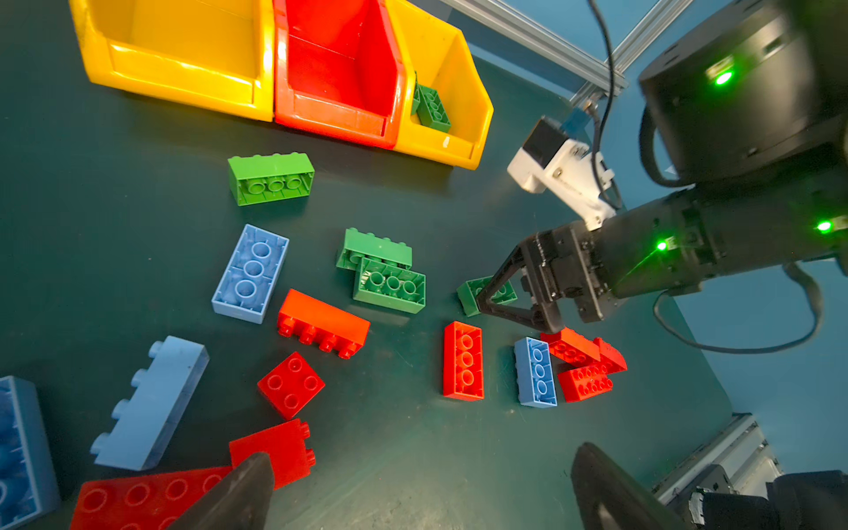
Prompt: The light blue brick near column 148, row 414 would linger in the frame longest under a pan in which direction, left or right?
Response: Left

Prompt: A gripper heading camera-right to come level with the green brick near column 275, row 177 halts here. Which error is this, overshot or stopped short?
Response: Overshot

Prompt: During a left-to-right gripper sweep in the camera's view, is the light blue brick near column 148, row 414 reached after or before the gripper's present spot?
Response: Before

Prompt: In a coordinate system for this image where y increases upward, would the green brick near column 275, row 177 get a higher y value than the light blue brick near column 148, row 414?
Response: Yes

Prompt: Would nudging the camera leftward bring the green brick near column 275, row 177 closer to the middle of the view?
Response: Yes

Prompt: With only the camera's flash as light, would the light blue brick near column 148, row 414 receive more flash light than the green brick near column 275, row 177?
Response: Yes

